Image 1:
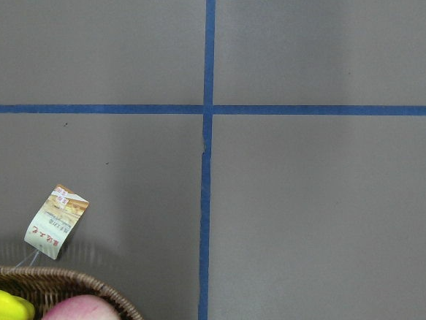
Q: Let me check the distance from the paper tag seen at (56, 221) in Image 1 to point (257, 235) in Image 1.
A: 22 centimeters
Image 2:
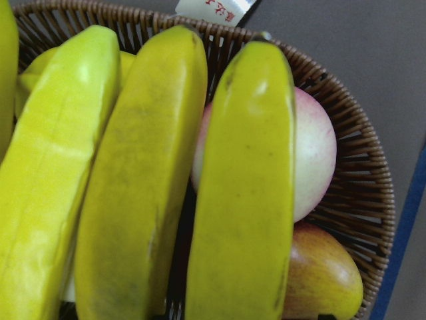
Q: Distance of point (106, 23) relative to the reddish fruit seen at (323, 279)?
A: 19 centimeters
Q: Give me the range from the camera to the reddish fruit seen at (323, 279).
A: 16 centimeters
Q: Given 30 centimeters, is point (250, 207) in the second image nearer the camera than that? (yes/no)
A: Yes
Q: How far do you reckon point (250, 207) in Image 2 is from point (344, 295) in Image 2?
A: 10 centimeters
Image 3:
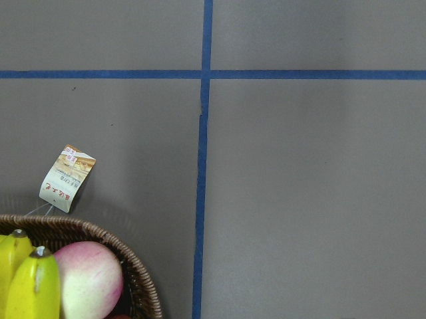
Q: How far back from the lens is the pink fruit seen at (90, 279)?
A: 29 centimeters
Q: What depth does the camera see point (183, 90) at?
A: 35 centimeters
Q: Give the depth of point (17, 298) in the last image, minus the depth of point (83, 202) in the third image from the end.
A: -12 centimeters
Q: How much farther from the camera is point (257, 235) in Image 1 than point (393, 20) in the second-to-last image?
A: 14 centimeters
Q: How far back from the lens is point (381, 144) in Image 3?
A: 33 centimeters
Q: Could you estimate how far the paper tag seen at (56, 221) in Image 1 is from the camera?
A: 37 centimeters
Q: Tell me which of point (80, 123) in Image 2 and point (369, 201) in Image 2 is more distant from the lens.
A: Point (369, 201) in Image 2
